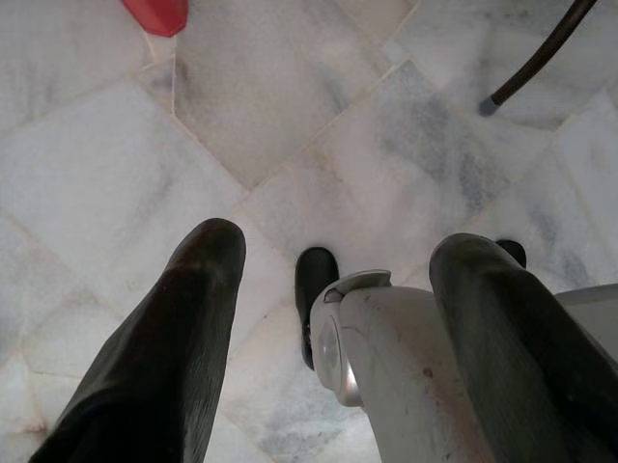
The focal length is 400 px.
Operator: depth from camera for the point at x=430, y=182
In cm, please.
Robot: It's 64.3cm away.
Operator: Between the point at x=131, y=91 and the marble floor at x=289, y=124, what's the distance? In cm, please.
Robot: It's about 25.2cm.
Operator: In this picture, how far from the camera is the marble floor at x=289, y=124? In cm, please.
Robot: 62.8cm from the camera.
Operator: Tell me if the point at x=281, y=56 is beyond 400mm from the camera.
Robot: Yes.
